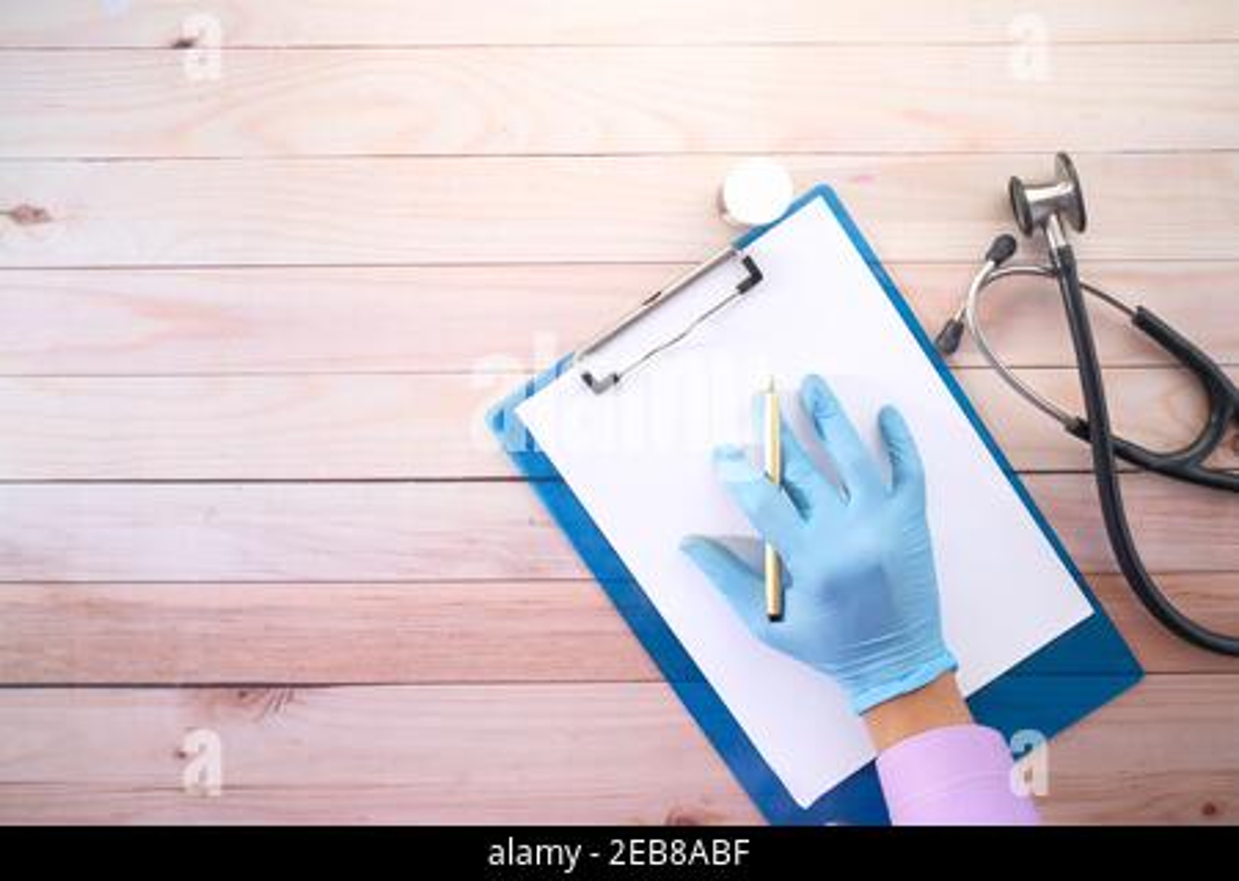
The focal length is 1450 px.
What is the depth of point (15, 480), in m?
0.85
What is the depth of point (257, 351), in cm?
85.2
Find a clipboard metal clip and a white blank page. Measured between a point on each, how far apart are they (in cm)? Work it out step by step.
Clipboard metal clip: pixel (659, 301), depth ~ 83.2 cm
White blank page: pixel (711, 408), depth ~ 84.5 cm
Difference in the image plane ~ 6.9 cm
Depth difference = 84.5 - 83.2 = 1.3 cm
Distance = sqrt(difference in the image plane**2 + depth difference**2) = sqrt(6.9**2 + 1.3**2) = 7.0 cm
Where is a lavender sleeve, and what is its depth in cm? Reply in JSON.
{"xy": [954, 780], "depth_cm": 78.7}
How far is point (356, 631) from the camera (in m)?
0.85
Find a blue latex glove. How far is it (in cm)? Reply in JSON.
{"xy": [841, 557], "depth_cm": 81.0}
